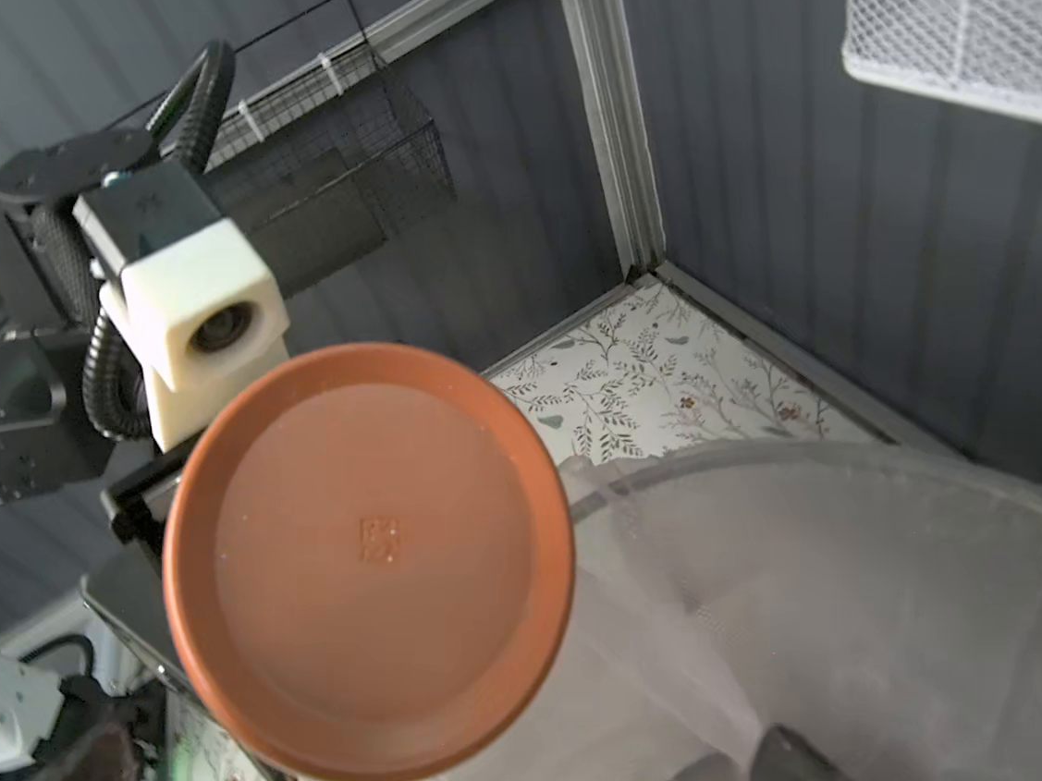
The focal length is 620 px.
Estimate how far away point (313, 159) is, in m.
0.648
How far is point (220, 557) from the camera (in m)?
0.117
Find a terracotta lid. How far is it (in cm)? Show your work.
Position in the image: (366, 567)
Endpoints: (166, 540), (571, 587)
Span in pixels = √((571 - 166)² + (587 - 540)²) = 408 px
Real span ≈ 7.6 cm
Distance = focal length × real span / span in pixels = 620 × 7.6 / 408 = 11.5 cm
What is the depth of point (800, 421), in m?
0.581
